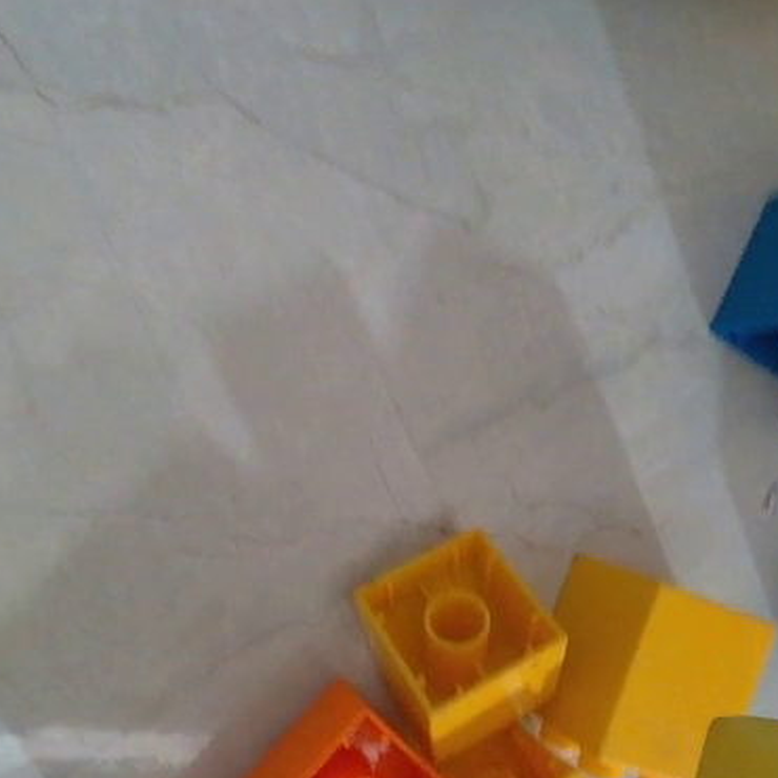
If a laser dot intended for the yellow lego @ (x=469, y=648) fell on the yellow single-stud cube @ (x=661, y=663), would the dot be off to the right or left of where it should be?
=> right
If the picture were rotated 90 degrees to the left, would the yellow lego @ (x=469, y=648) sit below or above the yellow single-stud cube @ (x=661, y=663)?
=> below
